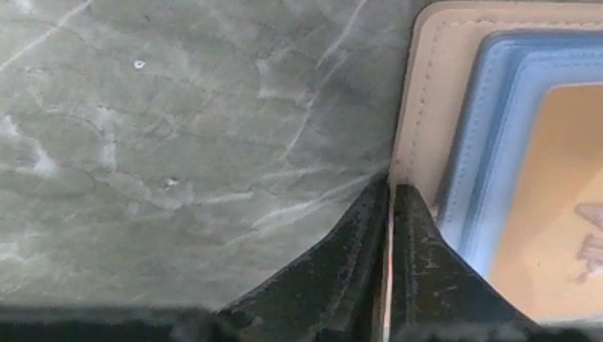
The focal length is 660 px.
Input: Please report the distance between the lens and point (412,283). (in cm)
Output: Roughly 8.8 cm from the viewpoint.
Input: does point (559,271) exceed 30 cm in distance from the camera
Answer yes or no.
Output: no
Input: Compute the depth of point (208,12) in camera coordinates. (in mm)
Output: Around 113 mm.
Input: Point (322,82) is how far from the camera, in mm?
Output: Point (322,82) sits about 126 mm away.
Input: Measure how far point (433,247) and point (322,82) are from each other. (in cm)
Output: It's about 4.1 cm.
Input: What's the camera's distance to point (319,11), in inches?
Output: The camera is 4.5 in from point (319,11).
